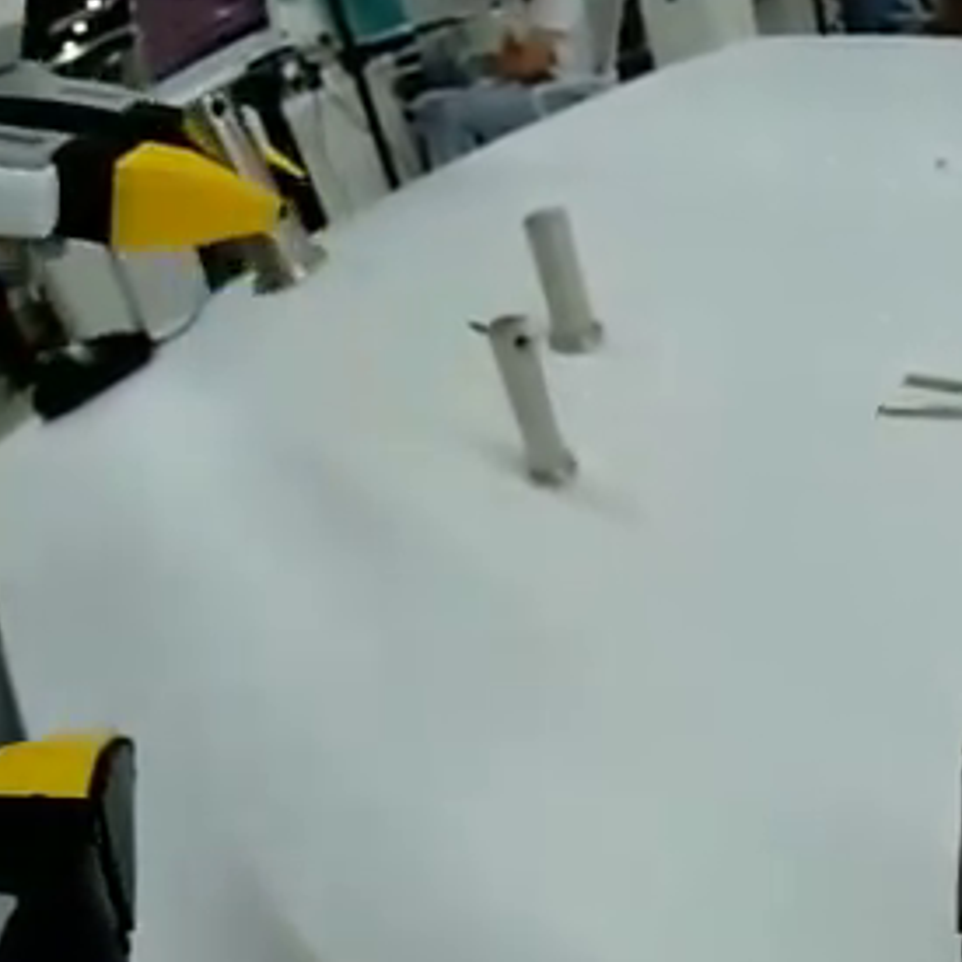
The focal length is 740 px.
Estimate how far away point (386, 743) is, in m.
0.191
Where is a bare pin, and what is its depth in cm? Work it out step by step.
Location: (564, 278)
Edges: (546, 207), (578, 351)
Size in pixels = √((578 - 546)² + (351 - 207)²) = 148 px
Physical size ≈ 6.8 cm
Distance = focal length × physical size / size in pixels = 740 × 6.8 / 148 = 34.0 cm
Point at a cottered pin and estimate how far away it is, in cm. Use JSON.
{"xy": [529, 404], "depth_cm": 24.9}
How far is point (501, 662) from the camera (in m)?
0.206
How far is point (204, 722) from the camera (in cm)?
21.1
